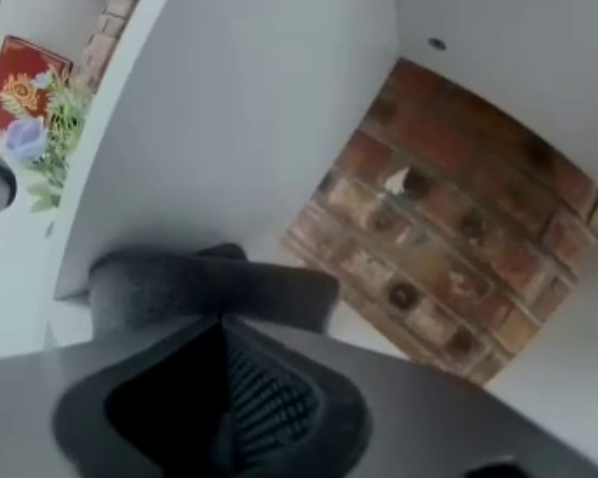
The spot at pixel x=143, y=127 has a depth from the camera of 64 millimetres.
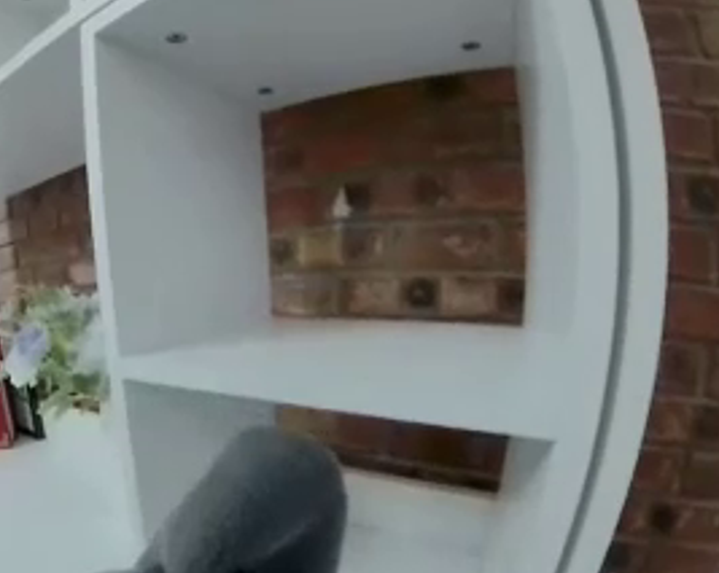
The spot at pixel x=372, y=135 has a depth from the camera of 494 millimetres.
